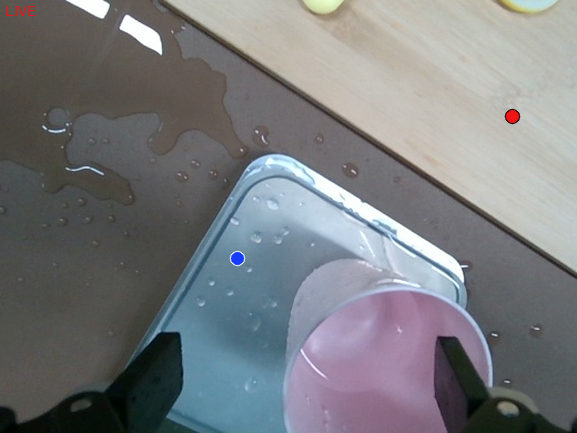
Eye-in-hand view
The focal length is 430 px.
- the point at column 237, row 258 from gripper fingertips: 76 millimeters
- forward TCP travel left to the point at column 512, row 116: 102 millimeters
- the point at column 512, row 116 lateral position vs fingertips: right: 115 millimeters
